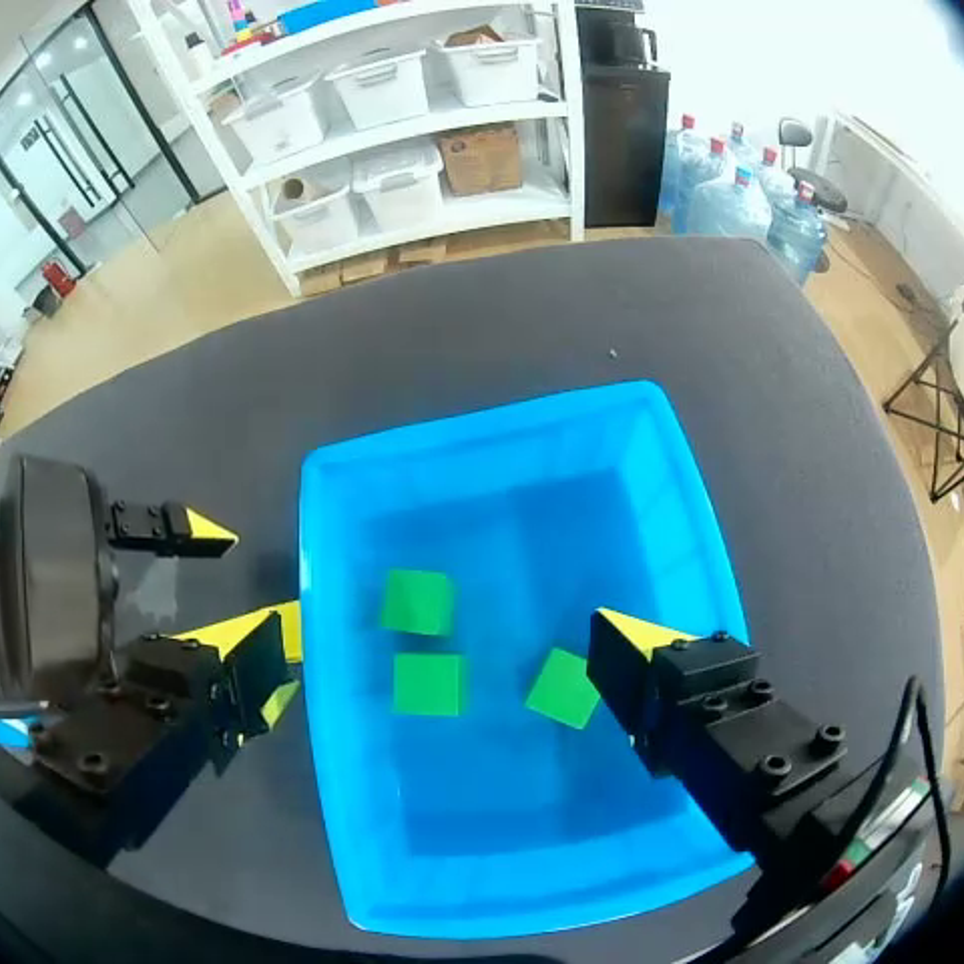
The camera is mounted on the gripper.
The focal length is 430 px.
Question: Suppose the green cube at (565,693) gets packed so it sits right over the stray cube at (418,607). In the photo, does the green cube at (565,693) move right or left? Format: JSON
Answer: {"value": "left"}

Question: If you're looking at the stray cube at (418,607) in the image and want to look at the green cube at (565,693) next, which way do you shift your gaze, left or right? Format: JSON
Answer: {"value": "right"}

